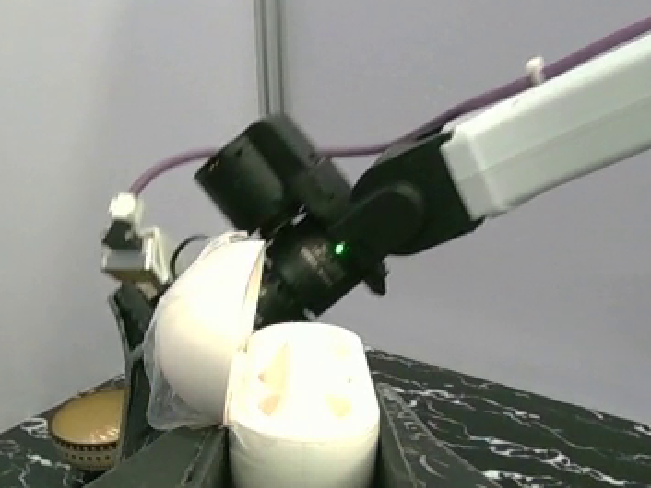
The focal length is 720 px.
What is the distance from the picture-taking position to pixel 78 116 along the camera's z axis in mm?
795

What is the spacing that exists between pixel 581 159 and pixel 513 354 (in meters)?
0.58

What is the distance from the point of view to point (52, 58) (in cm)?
75.7

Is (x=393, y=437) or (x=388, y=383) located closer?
(x=393, y=437)

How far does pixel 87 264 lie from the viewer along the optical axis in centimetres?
83.4

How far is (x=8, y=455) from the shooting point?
72.2 cm

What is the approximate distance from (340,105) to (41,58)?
38.7cm

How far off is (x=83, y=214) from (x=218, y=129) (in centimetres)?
23.5

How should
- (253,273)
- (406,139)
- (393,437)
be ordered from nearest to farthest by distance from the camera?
(393,437)
(253,273)
(406,139)

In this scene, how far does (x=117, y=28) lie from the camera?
2.686ft

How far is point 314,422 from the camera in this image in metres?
0.10

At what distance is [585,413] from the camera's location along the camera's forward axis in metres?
0.79

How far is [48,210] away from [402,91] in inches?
17.61

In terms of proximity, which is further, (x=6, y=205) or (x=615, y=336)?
(x=615, y=336)

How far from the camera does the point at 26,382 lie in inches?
31.07

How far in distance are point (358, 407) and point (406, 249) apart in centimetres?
31.2

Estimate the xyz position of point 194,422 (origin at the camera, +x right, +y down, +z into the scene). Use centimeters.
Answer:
(-2.1, 2.9, 11.5)

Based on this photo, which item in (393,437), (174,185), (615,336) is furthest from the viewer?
(174,185)

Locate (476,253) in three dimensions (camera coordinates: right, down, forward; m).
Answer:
(0.191, 0.013, 0.916)

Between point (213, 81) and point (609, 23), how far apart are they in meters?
0.48

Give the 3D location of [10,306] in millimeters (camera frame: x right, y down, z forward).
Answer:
(-339, 68, 760)

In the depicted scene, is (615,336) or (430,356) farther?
(430,356)

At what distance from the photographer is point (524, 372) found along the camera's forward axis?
0.88 meters
